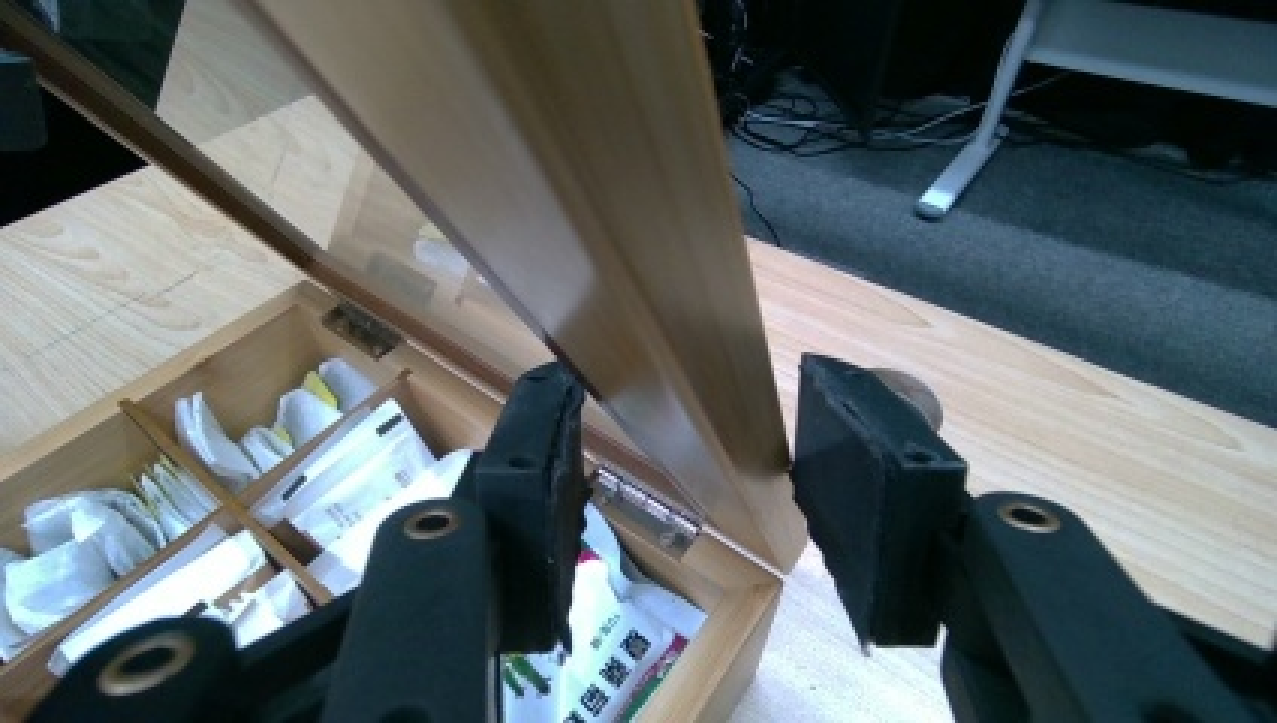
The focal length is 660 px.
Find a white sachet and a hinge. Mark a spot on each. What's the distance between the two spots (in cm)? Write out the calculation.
White sachet: pixel (335, 369), depth ≈ 27.1 cm
Hinge: pixel (673, 528), depth ≈ 19.4 cm
Offset across the image ≈ 14.3 cm
Depth offset = 27.1 - 19.4 = 7.7 cm
Distance = sqrt(offset across the image^2 + depth offset^2) = sqrt(14.3^2 + 7.7^2) = 16.2 cm
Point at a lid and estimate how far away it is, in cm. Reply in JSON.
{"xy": [525, 109], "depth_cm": 3.9}
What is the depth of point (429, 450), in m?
0.251
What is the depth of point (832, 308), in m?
0.369
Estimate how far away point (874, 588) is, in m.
0.074
